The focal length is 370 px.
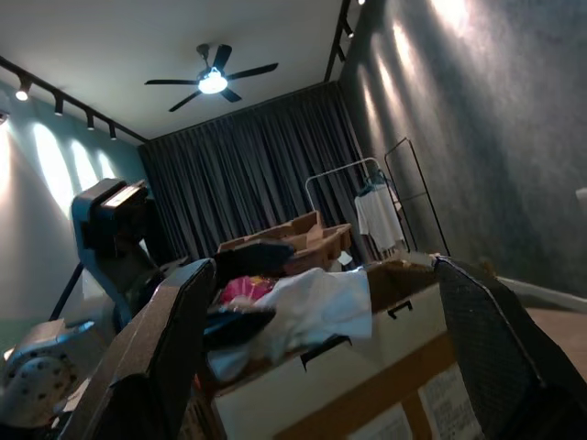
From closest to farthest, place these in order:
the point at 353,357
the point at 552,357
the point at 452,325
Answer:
the point at 552,357, the point at 452,325, the point at 353,357

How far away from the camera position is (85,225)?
232 mm

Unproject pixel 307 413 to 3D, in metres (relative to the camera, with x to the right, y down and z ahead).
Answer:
(0.008, 0.111, 0.207)

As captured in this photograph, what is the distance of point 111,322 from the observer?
0.924 ft

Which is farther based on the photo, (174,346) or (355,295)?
(355,295)

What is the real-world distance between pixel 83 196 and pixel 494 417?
24.1cm

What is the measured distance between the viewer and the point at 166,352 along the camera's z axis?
0.070 metres

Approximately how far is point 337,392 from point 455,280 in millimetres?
151

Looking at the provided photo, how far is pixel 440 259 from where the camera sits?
0.108 meters

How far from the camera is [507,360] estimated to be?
2.80 inches

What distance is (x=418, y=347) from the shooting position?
238 millimetres

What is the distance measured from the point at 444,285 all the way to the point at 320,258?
0.669 meters

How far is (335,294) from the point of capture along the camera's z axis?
0.810 ft

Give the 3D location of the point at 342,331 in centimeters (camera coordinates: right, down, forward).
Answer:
(3.0, 7.2, 22.9)

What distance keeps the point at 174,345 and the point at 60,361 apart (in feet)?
0.926

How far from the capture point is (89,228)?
0.763ft

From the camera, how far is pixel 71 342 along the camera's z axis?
0.937ft

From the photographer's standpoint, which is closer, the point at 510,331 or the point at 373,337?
the point at 510,331

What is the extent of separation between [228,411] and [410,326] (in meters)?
0.122

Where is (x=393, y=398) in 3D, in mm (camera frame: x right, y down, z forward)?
(61, 113, 228)

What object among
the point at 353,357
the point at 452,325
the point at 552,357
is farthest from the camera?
the point at 353,357

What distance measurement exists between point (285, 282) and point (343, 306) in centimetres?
4.3
